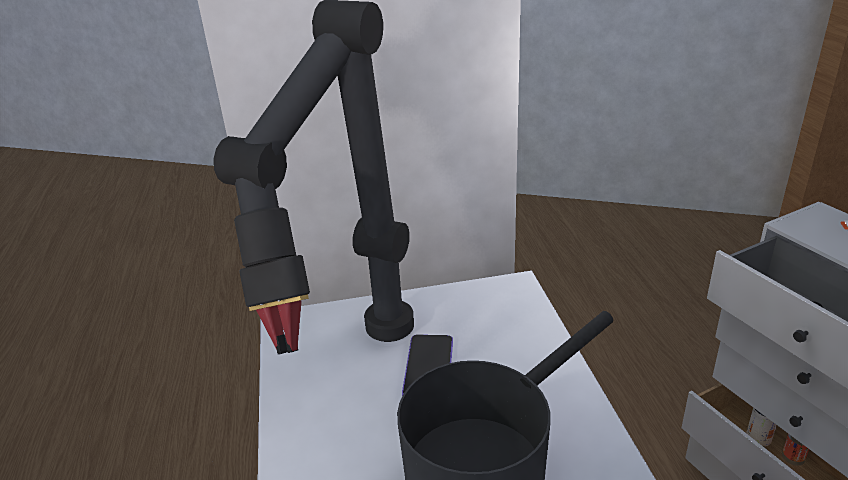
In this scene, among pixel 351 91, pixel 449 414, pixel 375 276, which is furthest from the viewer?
pixel 375 276

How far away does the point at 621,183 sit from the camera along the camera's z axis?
11.186 ft

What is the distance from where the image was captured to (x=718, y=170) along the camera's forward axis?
323.4cm

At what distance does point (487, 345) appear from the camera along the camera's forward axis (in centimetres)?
117.9

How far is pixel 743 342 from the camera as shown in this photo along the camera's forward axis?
5.751 feet

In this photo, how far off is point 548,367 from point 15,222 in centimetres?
355.6

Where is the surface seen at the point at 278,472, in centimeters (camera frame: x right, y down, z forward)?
(-20.7, 33.0, 96.9)

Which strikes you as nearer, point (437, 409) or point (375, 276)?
point (437, 409)

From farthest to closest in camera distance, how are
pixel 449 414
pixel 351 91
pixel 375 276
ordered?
pixel 375 276 > pixel 449 414 > pixel 351 91

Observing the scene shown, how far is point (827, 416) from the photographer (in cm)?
162.1

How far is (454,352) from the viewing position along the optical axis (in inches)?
45.98

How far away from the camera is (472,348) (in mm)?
1174

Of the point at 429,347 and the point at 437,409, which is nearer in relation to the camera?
the point at 437,409

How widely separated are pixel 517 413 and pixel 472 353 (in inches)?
7.57

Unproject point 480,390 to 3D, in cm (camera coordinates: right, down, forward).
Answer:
(8.3, 22.1, 100.1)

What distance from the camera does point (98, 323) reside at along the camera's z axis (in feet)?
9.267

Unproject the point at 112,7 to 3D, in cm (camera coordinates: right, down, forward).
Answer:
(-170.6, -127.3, 373.7)

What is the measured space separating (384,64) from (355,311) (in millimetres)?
459

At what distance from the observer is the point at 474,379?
992 millimetres

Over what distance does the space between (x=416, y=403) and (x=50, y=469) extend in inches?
69.61

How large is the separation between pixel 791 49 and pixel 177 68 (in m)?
3.082

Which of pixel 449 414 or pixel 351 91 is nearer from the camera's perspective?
pixel 351 91

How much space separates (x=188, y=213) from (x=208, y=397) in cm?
145.6
